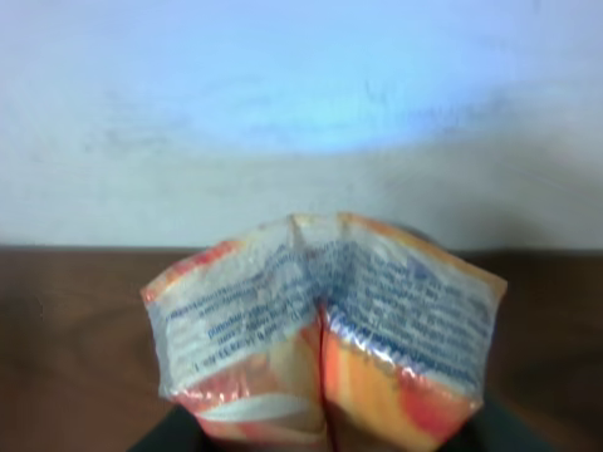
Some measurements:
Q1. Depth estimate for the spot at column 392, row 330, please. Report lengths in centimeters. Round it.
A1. The camera is 6 centimeters from the spot at column 392, row 330.

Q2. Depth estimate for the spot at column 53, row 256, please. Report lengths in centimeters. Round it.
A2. The camera is 50 centimeters from the spot at column 53, row 256.

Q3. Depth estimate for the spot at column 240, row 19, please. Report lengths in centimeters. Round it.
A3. The camera is 21 centimeters from the spot at column 240, row 19.

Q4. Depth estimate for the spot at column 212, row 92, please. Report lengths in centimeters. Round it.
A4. The camera is 25 centimeters from the spot at column 212, row 92.

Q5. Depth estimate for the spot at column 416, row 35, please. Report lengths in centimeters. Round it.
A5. The camera is 19 centimeters from the spot at column 416, row 35.

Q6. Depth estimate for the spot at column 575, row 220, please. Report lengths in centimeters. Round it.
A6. The camera is 27 centimeters from the spot at column 575, row 220.

